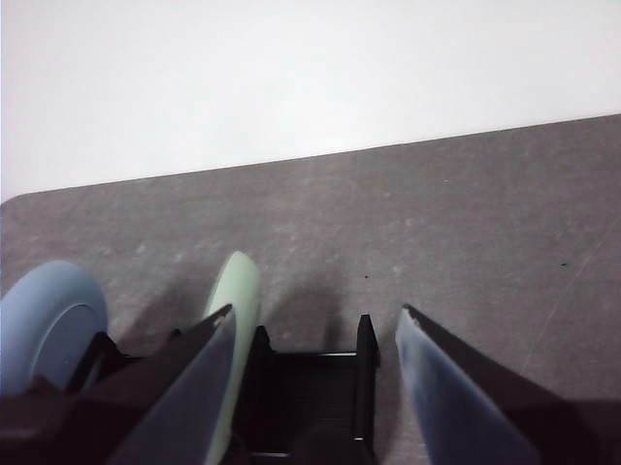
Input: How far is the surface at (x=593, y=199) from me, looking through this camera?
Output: The surface at (x=593, y=199) has a depth from the camera of 22.1 inches.
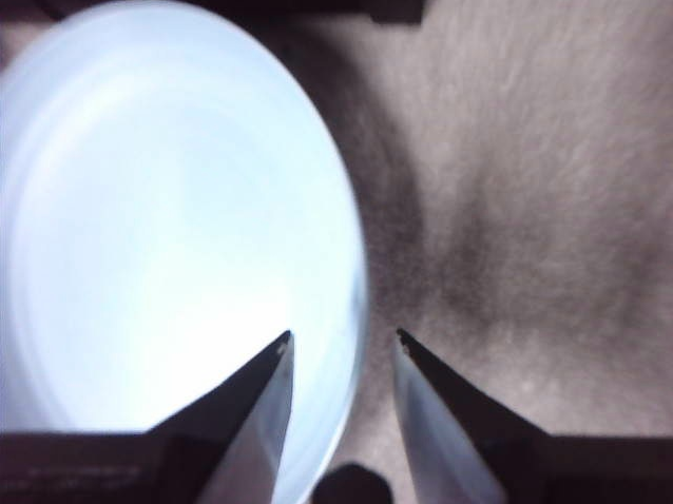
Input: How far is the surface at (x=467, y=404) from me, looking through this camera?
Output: The surface at (x=467, y=404) has a depth from the camera of 3.6 inches.
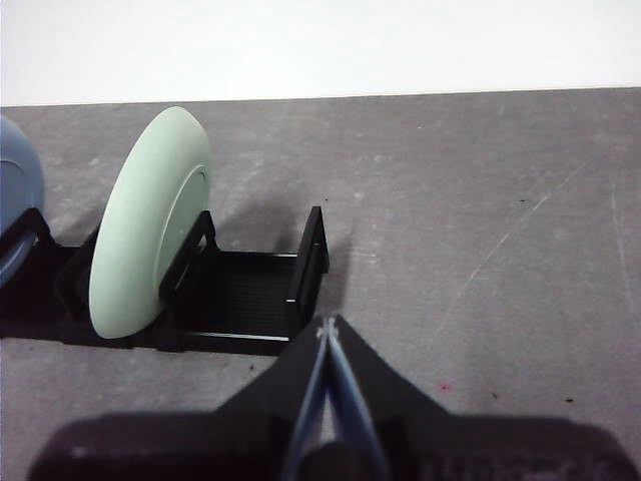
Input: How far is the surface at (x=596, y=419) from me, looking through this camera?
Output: The surface at (x=596, y=419) has a depth from the camera of 12.8 inches.
